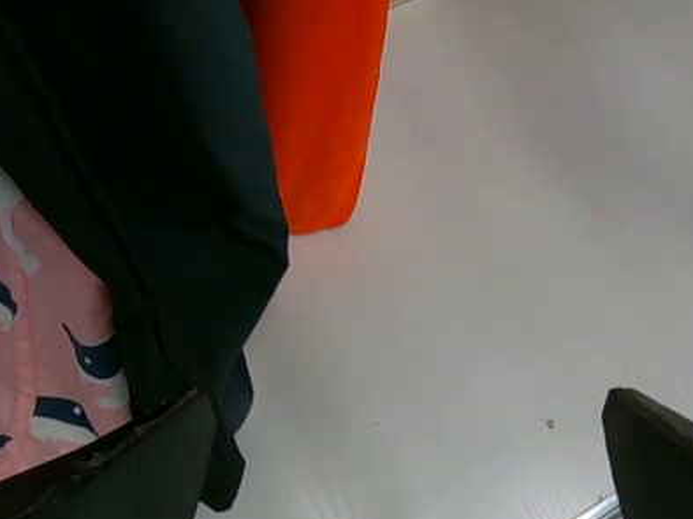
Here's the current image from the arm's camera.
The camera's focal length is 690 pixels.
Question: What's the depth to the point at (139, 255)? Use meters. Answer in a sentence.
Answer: Measured from the camera, the point at (139, 255) is 0.217m away.

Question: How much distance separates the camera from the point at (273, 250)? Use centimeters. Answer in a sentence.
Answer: The camera is separated from the point at (273, 250) by 30.6cm.

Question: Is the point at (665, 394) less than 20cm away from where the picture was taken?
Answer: No

